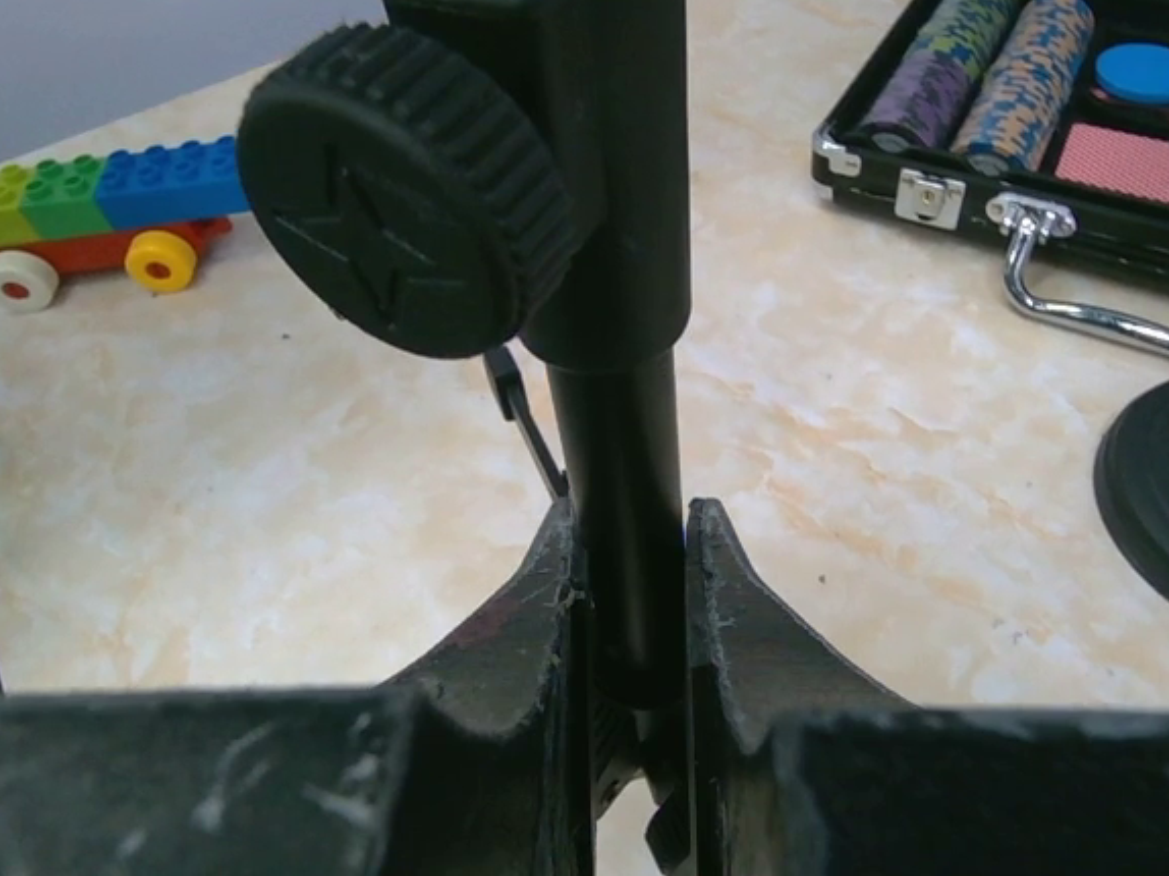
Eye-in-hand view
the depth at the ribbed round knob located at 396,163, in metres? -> 0.063 m or so.
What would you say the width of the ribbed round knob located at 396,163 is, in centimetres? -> Something like 2.5 cm.
